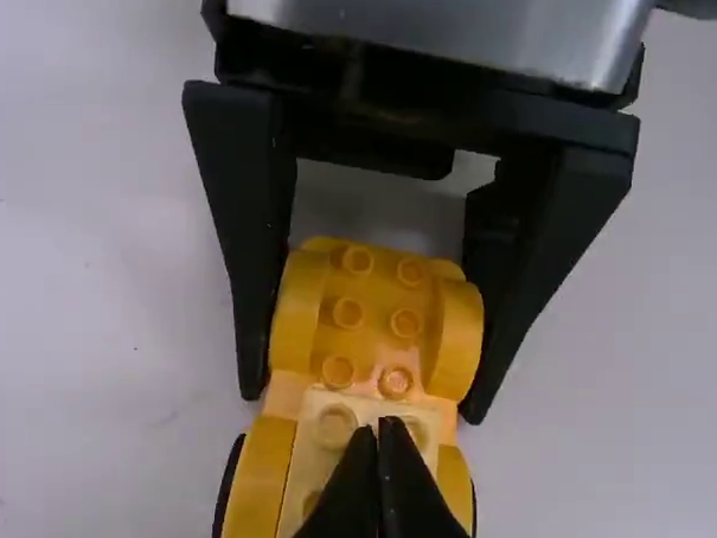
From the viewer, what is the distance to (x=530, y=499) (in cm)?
13.6

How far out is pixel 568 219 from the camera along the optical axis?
10.6 centimetres

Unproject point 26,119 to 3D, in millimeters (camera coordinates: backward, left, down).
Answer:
(-164, 114, -52)

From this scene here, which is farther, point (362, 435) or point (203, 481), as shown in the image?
point (203, 481)

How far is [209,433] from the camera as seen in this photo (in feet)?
0.434

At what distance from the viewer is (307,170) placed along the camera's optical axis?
17.0cm

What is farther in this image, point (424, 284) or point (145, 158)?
point (145, 158)

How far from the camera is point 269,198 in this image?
0.106m

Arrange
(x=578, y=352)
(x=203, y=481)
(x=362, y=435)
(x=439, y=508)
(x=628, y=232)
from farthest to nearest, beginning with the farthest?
(x=628, y=232), (x=578, y=352), (x=203, y=481), (x=362, y=435), (x=439, y=508)

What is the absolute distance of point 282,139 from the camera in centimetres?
11.4

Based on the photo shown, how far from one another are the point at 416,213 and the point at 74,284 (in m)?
0.114

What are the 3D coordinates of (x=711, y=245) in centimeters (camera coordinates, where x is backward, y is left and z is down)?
(-18.2, -14.4, -1.0)

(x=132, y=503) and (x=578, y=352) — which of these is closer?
(x=132, y=503)

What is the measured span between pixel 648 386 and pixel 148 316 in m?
0.167

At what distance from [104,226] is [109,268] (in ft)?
0.049

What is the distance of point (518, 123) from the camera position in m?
0.101

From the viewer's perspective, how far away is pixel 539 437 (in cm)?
14.3

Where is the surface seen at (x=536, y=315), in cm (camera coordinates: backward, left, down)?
(-11.7, -4.6, 1.2)

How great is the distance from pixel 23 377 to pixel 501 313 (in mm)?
133

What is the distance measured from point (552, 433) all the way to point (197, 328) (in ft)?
0.383

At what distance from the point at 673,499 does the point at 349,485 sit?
0.133m

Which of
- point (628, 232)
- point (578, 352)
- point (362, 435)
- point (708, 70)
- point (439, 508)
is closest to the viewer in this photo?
point (439, 508)

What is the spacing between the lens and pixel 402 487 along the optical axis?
0.213 feet
